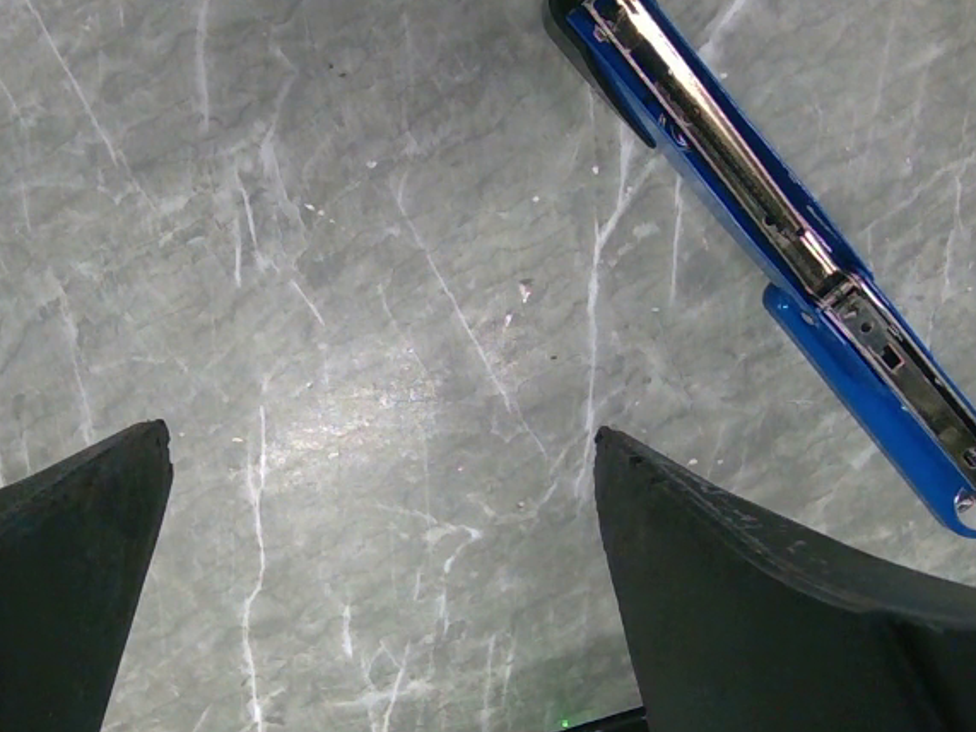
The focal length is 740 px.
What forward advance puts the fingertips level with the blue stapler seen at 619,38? 13.5 centimeters
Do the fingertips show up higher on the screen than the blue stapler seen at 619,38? no
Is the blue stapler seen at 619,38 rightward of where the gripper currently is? yes
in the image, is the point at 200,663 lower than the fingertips yes
